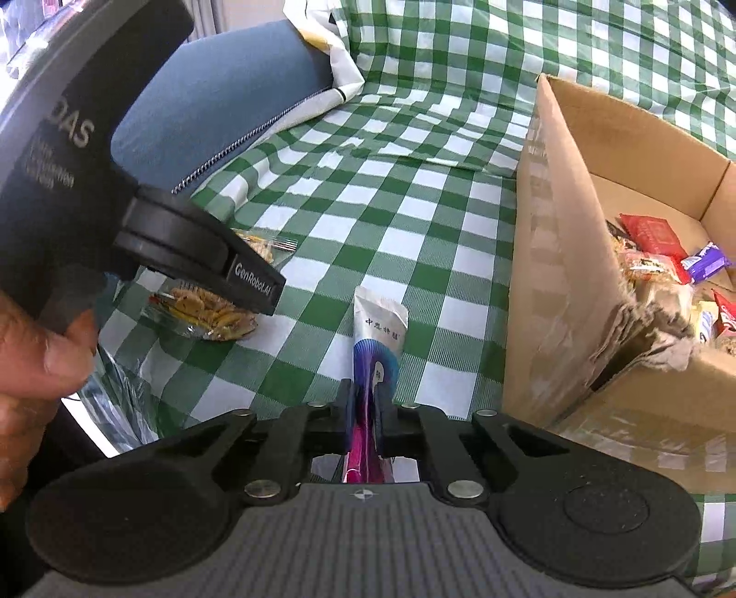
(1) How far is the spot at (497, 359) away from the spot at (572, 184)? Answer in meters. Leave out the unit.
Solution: 0.116
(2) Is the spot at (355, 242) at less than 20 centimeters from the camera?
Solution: no
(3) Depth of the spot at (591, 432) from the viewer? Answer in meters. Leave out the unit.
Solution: 0.112
